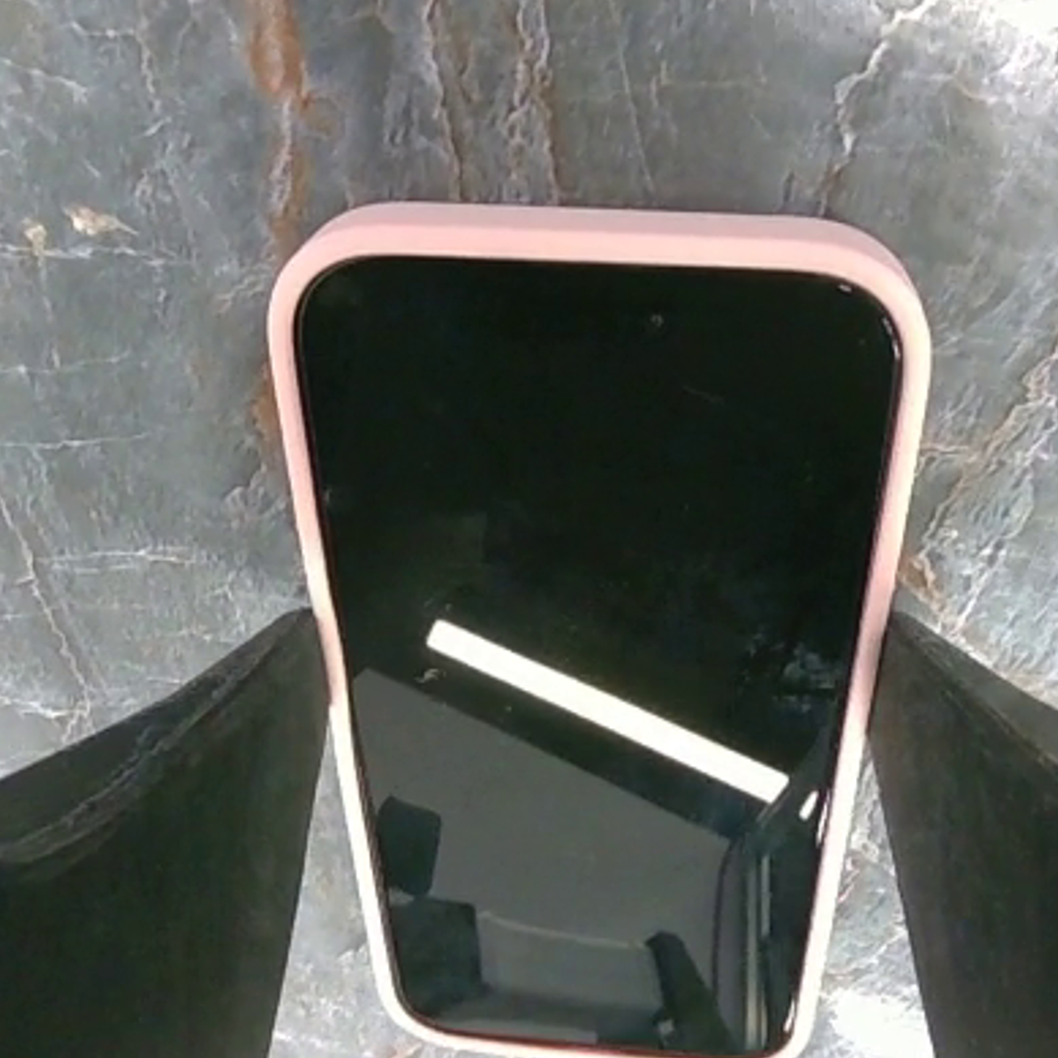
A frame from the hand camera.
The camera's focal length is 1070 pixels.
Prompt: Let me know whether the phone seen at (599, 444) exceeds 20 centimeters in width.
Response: nope

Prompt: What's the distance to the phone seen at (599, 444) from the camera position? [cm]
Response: about 12.6 centimeters

